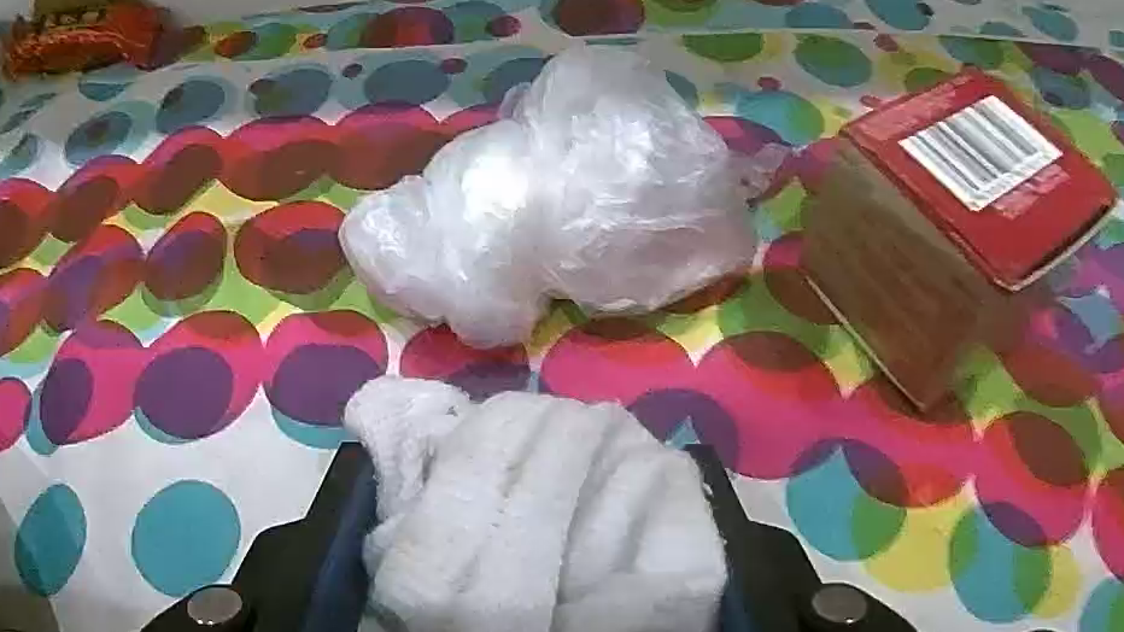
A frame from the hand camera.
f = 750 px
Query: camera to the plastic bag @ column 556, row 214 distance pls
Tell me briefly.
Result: Looks like 13 cm.
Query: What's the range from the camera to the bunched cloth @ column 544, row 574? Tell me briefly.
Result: The bunched cloth @ column 544, row 574 sits about 9 cm away.
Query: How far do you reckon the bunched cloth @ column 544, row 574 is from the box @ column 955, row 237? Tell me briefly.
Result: I'd say 8 cm.
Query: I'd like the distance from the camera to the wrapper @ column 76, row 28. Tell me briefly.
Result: Maybe 22 cm.
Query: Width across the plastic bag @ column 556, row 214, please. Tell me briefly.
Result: The plastic bag @ column 556, row 214: about 6 cm.
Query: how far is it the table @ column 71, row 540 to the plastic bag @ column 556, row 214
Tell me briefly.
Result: About 12 cm.
